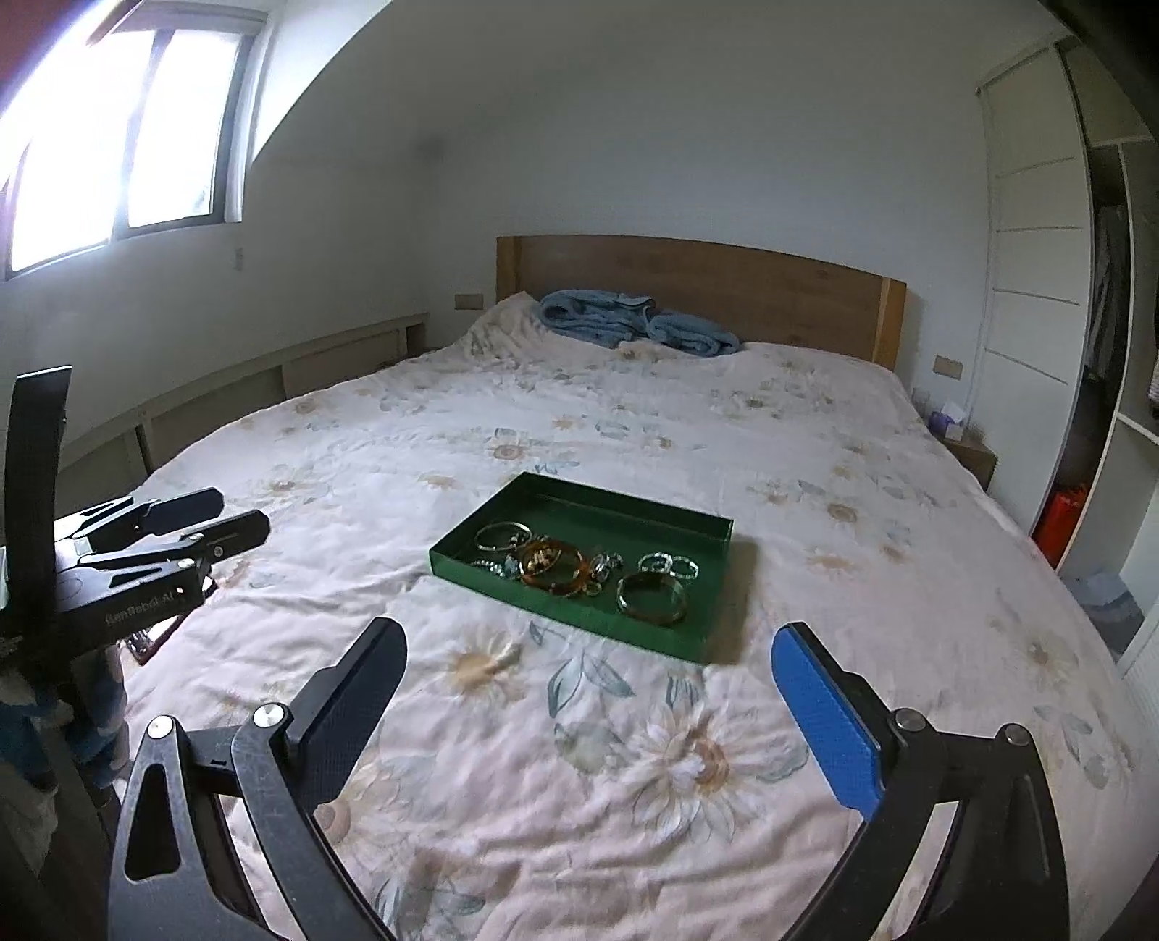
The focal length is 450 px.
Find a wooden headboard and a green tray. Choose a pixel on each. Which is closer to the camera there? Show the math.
Wooden headboard: pixel (766, 295), depth: about 163.2 cm
Green tray: pixel (589, 517), depth: about 59.6 cm
Depths: 59.6 < 163.2
Closer to the camera: green tray
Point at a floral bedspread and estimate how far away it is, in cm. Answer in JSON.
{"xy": [549, 779], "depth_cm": 27.3}
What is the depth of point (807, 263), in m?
1.525
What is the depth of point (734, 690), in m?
0.349
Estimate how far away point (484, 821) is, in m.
0.238
